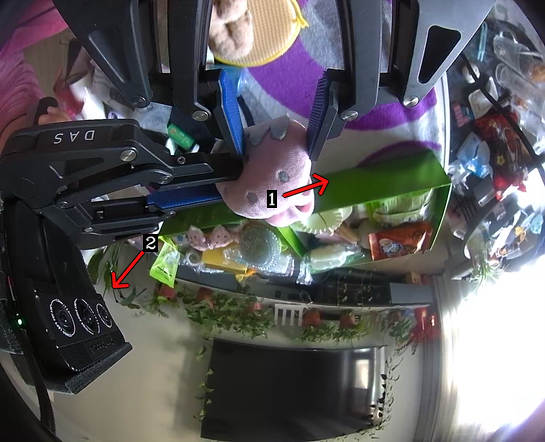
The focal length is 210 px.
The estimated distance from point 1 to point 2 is 172.8 cm.
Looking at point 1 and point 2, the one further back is point 2.
